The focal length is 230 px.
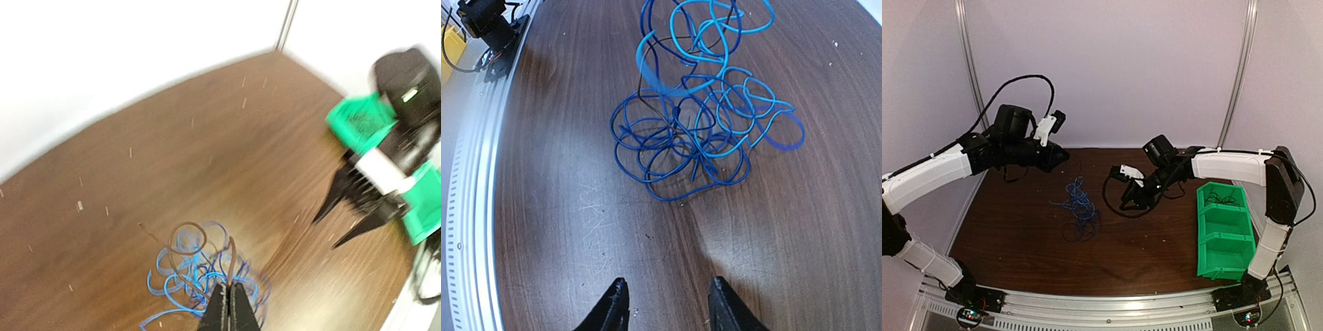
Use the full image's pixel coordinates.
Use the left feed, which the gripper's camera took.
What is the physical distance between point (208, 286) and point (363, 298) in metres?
0.283

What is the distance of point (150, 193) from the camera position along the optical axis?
1.278 ft

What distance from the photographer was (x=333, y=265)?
0.360 meters

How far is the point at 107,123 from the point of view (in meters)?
0.458

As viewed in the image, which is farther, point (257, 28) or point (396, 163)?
point (257, 28)

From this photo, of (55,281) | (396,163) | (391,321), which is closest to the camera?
(396,163)

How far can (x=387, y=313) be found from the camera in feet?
1.022

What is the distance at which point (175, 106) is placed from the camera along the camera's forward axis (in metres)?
0.508

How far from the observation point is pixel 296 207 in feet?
1.355

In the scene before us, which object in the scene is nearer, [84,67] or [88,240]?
[88,240]

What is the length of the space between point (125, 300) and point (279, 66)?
2.371 feet

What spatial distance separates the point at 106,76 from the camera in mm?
426

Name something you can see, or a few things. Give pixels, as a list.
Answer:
- thin dark wire (232, 258)

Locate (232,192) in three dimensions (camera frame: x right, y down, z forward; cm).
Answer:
(1.2, 3.5, 41.3)

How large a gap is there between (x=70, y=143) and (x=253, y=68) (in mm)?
528

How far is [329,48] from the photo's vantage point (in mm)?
634

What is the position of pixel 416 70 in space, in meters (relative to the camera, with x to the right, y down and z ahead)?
(0.171, -0.092, 0.147)

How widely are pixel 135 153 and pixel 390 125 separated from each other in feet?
2.038
